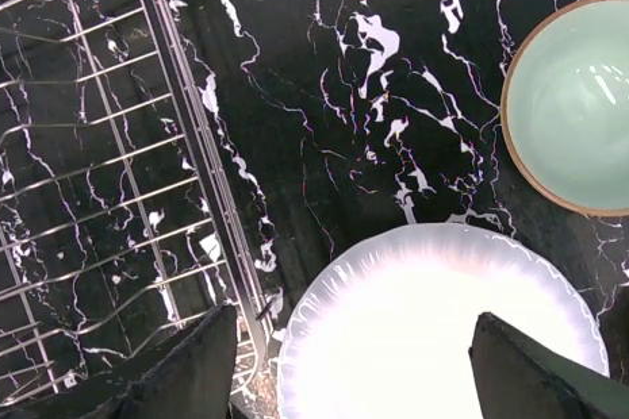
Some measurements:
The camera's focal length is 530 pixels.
<question>With x increasing rightward, is the step dx from the image centre to the pale green bowl at pixel x=617, y=103 positive?</question>
<answer>yes</answer>
<question>With columns numbered from the left edge, is the column shift that would bring the pale green bowl at pixel x=617, y=103 to the centre positive or negative?</question>
<answer>negative</answer>
